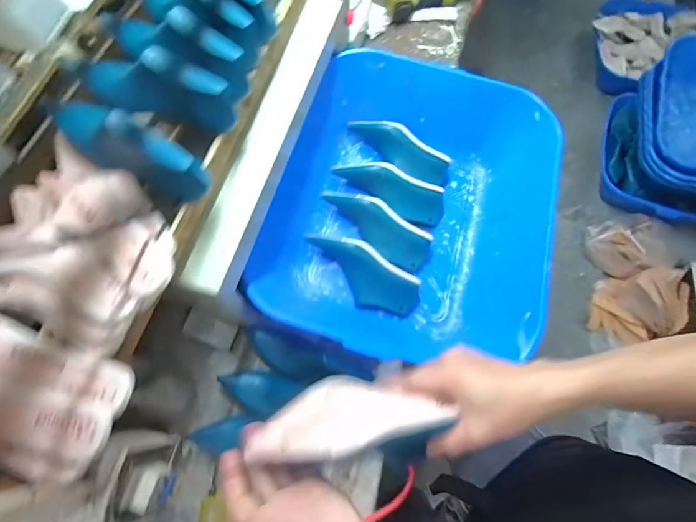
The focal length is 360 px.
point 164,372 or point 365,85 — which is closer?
point 164,372

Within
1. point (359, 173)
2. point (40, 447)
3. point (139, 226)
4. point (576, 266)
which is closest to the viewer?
point (40, 447)

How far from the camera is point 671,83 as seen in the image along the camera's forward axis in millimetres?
1366

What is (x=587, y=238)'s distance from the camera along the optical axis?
1.453m

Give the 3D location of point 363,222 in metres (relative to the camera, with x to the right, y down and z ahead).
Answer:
(0.031, -0.081, 0.754)

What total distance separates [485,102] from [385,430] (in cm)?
71.4

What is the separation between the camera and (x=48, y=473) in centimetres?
32.4

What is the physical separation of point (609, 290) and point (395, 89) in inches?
47.18

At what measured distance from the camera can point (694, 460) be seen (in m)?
1.137

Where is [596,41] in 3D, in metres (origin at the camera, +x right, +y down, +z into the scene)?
(1.105, -0.980, 1.650)

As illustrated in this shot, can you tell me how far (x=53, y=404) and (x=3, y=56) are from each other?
61.2 centimetres

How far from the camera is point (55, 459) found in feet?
1.065

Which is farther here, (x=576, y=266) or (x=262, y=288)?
(x=576, y=266)

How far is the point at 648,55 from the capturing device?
5.279ft

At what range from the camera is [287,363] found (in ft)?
2.238

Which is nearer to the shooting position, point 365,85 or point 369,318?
point 369,318

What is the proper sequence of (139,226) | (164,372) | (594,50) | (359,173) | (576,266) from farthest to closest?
(594,50)
(576,266)
(359,173)
(164,372)
(139,226)

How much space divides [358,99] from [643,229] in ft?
4.119

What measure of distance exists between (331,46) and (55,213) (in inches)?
21.34

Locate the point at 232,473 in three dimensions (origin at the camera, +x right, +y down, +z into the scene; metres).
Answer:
(-0.110, 0.200, 0.345)

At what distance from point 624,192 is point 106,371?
5.855ft

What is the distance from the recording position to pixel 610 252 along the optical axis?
1428 millimetres

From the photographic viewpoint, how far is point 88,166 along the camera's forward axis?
44.2 cm
